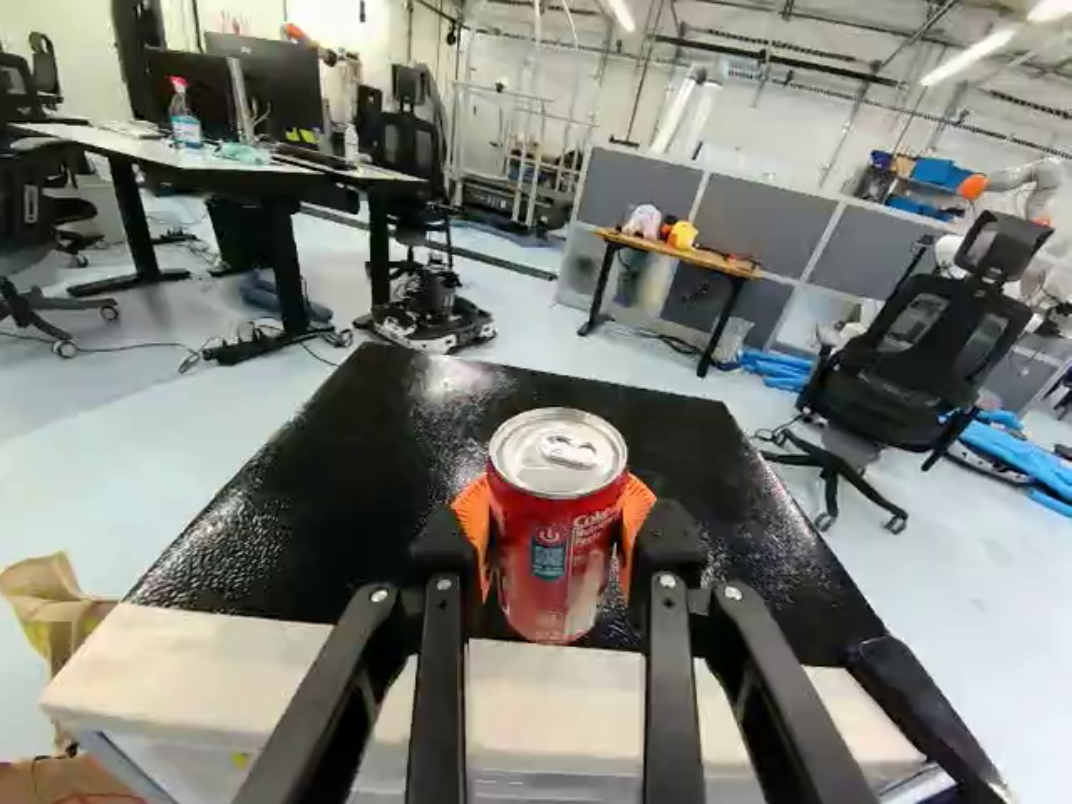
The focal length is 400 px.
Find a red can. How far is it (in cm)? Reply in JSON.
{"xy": [556, 459], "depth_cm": 16.2}
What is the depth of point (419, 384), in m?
0.429
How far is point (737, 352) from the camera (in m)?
2.782
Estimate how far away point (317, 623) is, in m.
0.215
